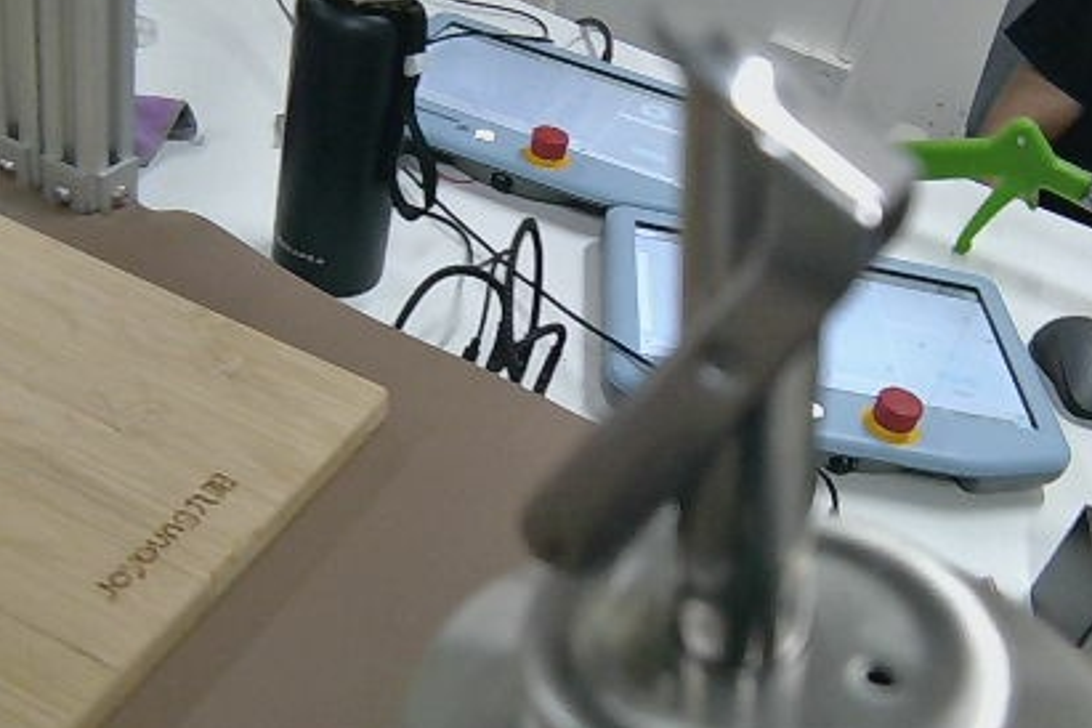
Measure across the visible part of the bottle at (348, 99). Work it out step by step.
True span ~ 6.7 cm
Opposite edges: (288, 91), (407, 107)
Apparent span = sqrt((407 - 288)**2 + (107 - 91)**2) = 120 px
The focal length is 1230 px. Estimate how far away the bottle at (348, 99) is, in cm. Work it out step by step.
Depth = focal length * true span / apparent span = 1230 * 6.7 / 120 = 68.7 cm
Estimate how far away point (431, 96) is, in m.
0.959
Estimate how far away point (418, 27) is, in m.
0.679
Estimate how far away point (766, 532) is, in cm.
15.8
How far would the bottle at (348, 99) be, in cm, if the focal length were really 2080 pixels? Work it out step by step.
Depth = focal length * true span / apparent span = 2080 * 6.7 / 120 = 116.1 cm
